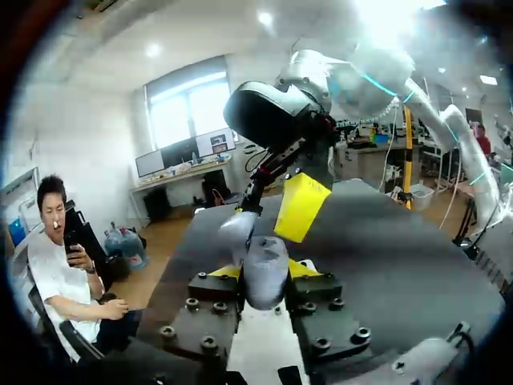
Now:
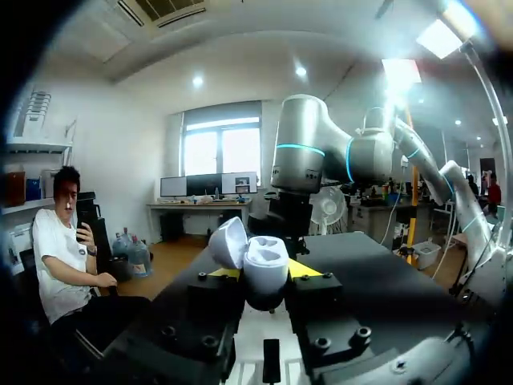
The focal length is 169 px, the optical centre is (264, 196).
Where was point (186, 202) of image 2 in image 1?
[165, 175]
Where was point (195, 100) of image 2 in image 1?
[155, 71]
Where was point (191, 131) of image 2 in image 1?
[156, 102]
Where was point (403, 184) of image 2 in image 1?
[388, 125]
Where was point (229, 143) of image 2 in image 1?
[198, 104]
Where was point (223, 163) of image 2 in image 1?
[195, 126]
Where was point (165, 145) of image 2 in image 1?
[133, 124]
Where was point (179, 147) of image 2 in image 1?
[148, 121]
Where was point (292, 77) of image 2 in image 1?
[257, 25]
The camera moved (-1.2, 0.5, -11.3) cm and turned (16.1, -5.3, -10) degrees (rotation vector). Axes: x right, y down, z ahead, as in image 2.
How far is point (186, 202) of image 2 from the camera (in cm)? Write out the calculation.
Match in image 1: (165, 175)
Lens distortion: too large to triangulate
Estimated depth ≈ 236.3 cm
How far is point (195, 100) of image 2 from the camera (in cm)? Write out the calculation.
Match in image 1: (155, 71)
Lens distortion: too large to triangulate
Estimated depth ≈ 252.9 cm
